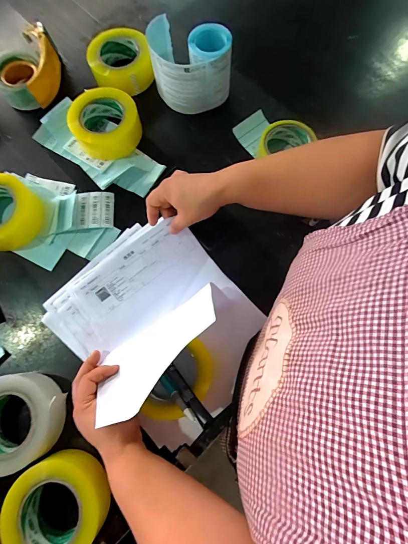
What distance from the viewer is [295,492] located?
0.584ft

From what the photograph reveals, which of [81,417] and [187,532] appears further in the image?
[81,417]

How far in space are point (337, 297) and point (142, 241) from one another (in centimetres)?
33.8

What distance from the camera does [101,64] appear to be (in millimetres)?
574

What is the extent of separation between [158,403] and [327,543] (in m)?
0.277

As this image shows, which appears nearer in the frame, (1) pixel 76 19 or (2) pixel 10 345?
(2) pixel 10 345

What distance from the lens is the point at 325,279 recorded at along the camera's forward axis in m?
0.245

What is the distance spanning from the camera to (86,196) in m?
0.529

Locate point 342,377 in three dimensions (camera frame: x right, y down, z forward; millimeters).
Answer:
(89, 68, 186)

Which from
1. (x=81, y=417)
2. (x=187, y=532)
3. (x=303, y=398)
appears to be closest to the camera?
(x=303, y=398)

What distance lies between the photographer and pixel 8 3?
0.699 m

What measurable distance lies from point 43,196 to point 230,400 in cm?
49.1

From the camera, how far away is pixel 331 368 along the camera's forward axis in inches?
7.69

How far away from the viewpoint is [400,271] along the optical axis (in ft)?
0.625

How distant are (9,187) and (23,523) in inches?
19.75

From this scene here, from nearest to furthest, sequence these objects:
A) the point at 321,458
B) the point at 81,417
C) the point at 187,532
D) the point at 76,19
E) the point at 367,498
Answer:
the point at 367,498 < the point at 321,458 < the point at 187,532 < the point at 81,417 < the point at 76,19

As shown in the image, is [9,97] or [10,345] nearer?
[10,345]

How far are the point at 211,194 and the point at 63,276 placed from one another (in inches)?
11.75

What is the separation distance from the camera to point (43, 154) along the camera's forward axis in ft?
1.874

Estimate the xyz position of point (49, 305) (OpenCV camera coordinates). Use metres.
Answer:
(-0.258, 0.057, 0.485)

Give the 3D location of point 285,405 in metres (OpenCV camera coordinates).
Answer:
(0.060, 0.098, 0.212)

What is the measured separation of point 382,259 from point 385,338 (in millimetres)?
61

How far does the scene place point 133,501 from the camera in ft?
1.024
